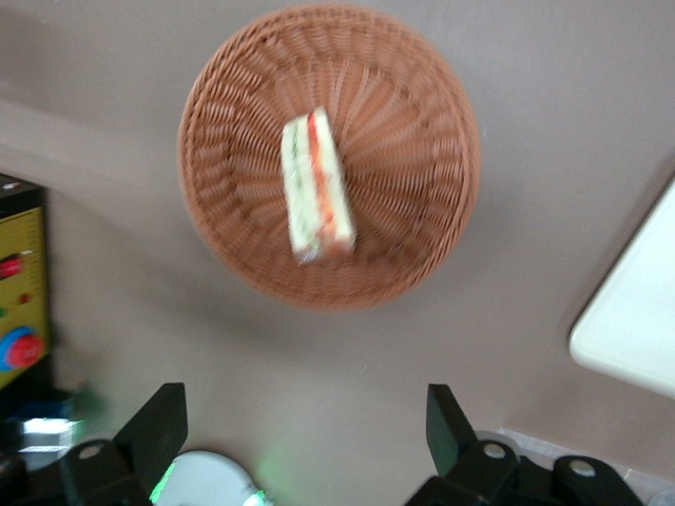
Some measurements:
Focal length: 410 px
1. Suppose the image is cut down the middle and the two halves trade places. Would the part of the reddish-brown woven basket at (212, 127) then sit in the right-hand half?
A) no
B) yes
B
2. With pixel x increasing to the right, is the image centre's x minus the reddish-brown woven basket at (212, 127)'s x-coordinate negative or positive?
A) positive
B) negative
A
